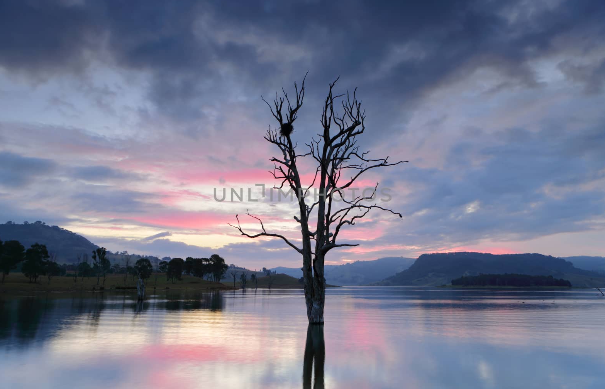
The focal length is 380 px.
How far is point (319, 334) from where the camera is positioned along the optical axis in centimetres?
2207

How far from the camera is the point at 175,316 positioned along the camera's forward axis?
32.3 m

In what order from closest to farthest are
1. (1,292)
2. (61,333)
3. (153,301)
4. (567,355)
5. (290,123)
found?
(567,355)
(61,333)
(290,123)
(153,301)
(1,292)

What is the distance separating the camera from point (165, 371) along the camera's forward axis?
40.7 ft

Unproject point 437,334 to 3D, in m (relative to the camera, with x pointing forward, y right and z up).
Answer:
(22.79, 8.02, -8.34)

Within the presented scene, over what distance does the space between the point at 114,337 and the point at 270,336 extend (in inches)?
315

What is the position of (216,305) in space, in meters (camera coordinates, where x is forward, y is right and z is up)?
(49.47, -11.13, -14.35)

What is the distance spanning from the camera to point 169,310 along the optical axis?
39007 millimetres

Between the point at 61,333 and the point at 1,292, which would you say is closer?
the point at 61,333

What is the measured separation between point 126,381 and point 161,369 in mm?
1721

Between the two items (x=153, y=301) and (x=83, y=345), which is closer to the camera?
(x=83, y=345)

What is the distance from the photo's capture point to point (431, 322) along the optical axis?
30274 millimetres

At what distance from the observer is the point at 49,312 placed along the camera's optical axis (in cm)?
3353

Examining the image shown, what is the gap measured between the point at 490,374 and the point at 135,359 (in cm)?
1264

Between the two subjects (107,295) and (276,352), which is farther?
(107,295)

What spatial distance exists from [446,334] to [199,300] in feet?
147

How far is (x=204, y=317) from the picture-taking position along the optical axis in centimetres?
3243

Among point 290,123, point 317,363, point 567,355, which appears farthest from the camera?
point 290,123

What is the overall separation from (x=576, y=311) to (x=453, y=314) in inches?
687

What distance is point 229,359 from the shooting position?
14.5 metres

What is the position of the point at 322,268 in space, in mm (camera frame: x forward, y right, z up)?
(24982, 1331, -4828)

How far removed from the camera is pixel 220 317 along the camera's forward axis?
32963 millimetres

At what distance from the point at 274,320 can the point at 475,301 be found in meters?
56.3
